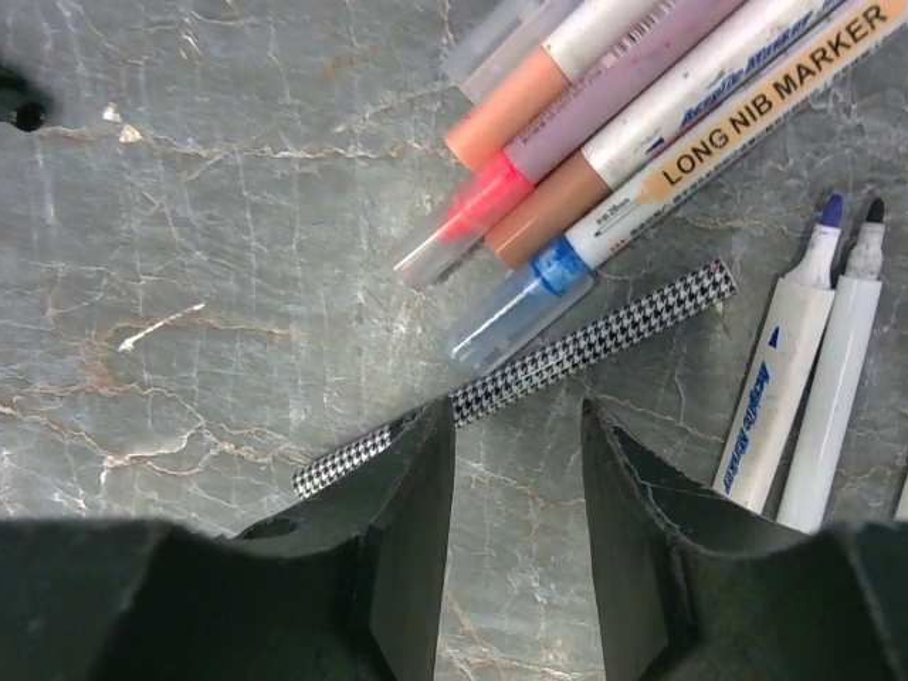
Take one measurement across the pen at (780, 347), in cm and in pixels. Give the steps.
Actual size ≈ 1.2 cm
Edge pixels: (758, 341), (812, 358)
Apparent size = √((812 − 758)² + (358 − 341)²) = 57 px
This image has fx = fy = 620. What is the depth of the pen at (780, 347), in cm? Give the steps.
Distance = focal length × actual size ÷ apparent size = 620 × 1.2 ÷ 57 = 13.1 cm
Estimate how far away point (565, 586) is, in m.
0.173
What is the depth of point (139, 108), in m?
0.163
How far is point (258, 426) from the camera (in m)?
0.179
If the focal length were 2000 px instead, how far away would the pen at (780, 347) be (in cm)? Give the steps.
Distance = focal length × actual size ÷ apparent size = 2000 × 1.2 ÷ 57 = 42.1 cm
